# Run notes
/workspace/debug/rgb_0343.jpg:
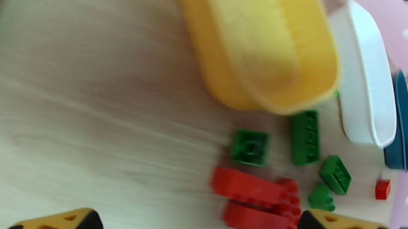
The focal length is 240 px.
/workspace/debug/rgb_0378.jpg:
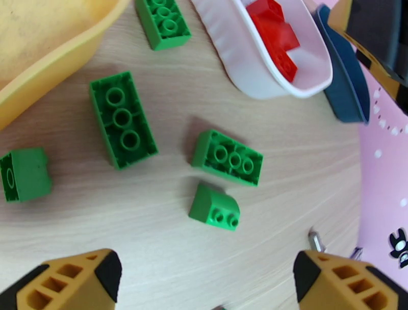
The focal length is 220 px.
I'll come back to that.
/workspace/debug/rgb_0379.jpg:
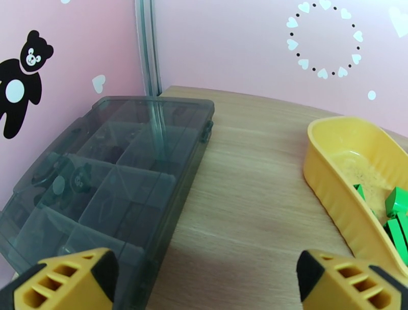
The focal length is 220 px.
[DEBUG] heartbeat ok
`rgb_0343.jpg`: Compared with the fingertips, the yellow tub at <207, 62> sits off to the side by 0.6cm to the right.
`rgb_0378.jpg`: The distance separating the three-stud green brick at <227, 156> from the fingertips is 10.6cm.
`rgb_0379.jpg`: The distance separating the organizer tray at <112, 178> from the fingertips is 13.6cm.
